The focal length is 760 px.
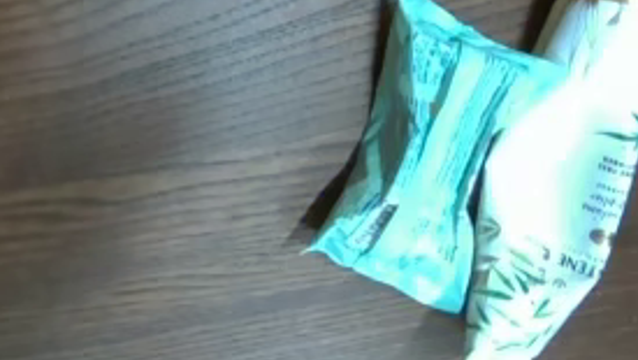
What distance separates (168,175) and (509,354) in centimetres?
18.0

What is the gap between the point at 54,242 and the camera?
1.104ft

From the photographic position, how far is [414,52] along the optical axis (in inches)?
12.88

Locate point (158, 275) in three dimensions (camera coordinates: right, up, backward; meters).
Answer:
(-0.076, -0.045, -0.352)

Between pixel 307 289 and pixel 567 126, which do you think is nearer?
pixel 567 126

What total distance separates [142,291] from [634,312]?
10.23 inches

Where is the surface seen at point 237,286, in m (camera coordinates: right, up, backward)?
(-0.040, -0.051, -0.364)

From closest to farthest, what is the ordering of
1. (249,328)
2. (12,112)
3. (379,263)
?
(12,112), (379,263), (249,328)

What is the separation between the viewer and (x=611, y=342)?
424mm

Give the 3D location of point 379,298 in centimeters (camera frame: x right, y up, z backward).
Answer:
(2.9, -5.8, -38.4)

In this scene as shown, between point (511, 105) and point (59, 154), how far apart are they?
0.664 feet

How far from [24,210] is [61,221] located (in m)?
0.017

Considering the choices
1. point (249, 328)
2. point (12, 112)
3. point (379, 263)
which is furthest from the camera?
point (249, 328)

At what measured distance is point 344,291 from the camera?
0.378 meters

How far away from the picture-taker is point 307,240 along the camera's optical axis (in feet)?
1.206

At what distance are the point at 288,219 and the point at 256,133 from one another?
45mm

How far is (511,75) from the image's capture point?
1.106ft

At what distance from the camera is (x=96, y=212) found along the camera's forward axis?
339 millimetres

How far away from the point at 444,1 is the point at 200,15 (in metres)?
0.116

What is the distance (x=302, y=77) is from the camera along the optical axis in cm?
35.0

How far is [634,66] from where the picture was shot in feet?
1.119

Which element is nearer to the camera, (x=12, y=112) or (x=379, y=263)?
(x=12, y=112)
